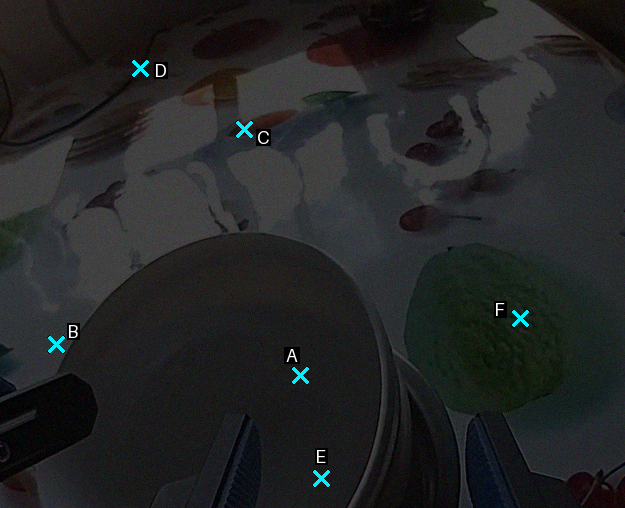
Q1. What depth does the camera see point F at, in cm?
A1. about 23.8 centimeters

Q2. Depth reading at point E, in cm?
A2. about 13.2 centimeters

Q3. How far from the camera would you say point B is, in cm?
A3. about 31.4 centimeters

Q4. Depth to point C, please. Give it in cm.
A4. about 41.8 centimeters

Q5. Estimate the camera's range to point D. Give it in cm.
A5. about 58.4 centimeters

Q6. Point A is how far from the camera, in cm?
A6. about 15.5 centimeters

